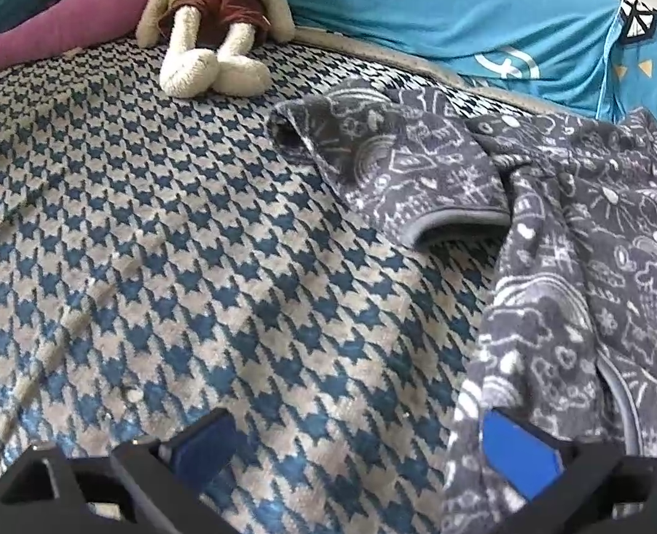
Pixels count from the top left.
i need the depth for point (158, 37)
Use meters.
0.421 m or so.
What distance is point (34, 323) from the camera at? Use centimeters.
About 19.6 cm.
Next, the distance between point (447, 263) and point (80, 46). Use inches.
17.6 in or so.
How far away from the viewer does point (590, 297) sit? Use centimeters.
Looks like 22.9 cm.
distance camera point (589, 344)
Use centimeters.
Its depth is about 19.6 cm.
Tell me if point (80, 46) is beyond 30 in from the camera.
No.
